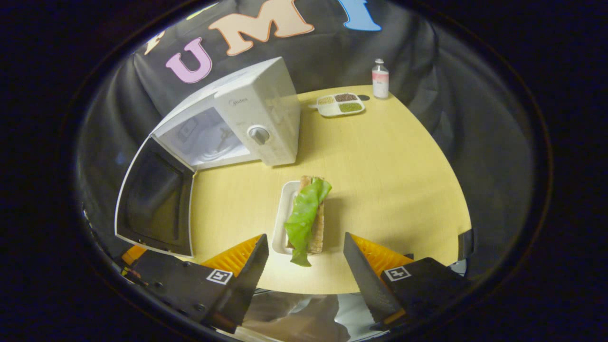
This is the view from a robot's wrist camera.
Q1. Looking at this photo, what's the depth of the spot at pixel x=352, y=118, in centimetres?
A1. 42.5

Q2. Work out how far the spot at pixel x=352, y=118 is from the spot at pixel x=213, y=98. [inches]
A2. 15.2

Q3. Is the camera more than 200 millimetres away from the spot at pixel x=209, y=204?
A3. Yes.

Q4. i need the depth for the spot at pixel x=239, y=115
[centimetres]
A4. 23.8

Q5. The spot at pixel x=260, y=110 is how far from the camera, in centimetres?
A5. 23.3

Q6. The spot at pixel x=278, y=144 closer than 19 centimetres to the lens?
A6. No.

